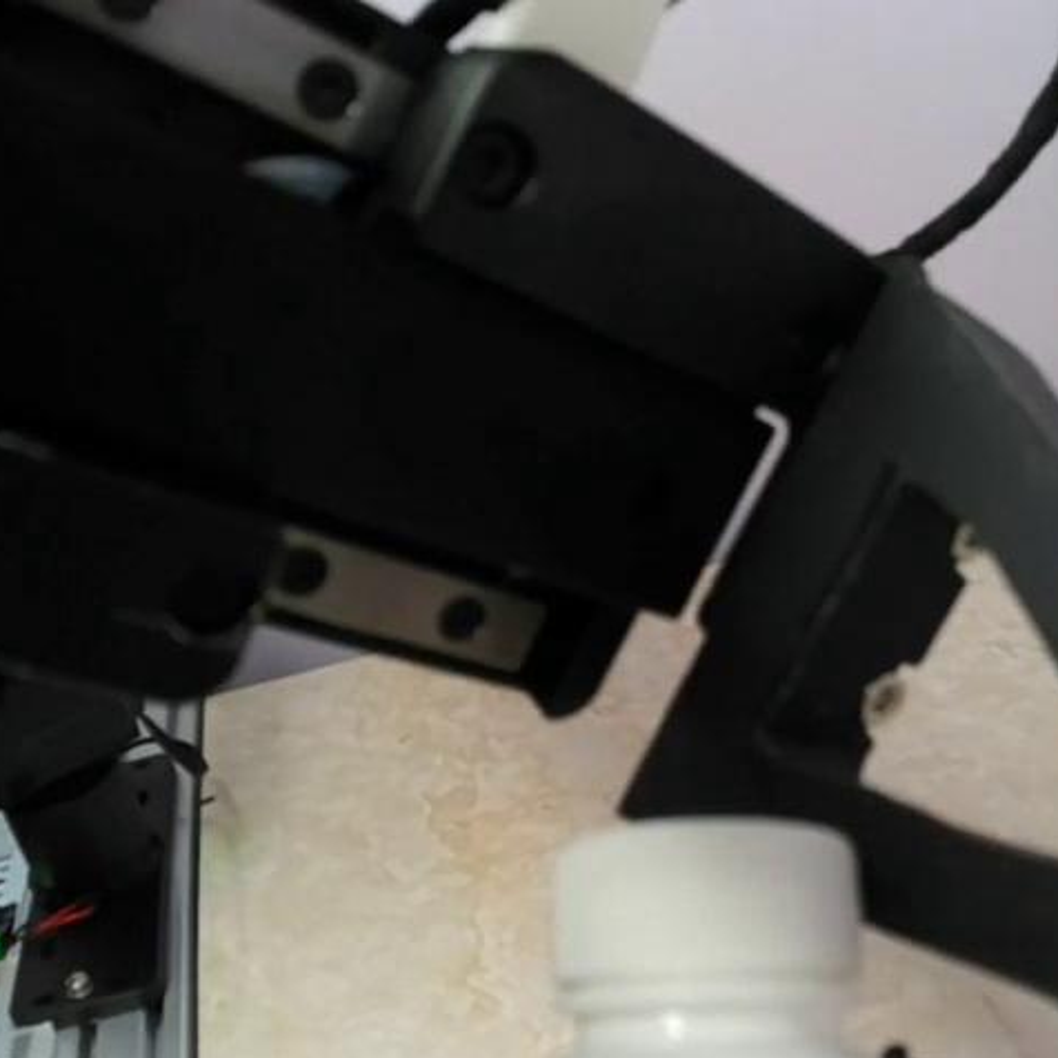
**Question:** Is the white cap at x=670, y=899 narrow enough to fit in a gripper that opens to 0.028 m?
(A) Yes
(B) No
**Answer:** A

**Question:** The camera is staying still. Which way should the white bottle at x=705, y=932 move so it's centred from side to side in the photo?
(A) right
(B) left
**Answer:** B

